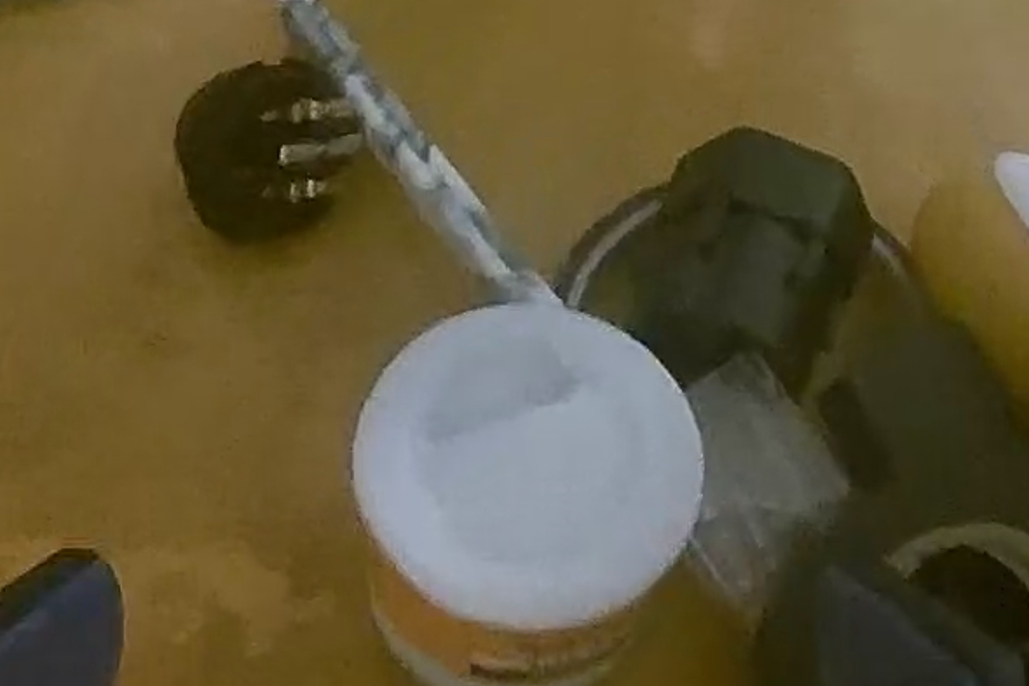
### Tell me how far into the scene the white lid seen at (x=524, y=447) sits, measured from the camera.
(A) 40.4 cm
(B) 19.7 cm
B

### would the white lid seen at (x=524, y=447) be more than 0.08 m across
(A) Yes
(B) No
B

